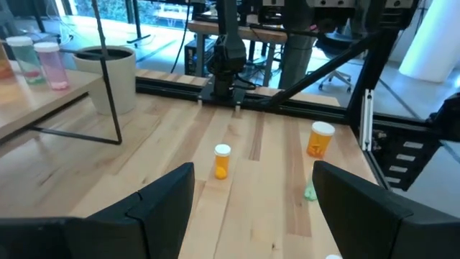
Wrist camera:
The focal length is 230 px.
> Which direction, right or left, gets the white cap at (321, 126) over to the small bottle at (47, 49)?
left
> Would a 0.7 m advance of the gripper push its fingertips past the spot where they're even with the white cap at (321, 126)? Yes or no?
yes
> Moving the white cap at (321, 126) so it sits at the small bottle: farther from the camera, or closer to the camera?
closer
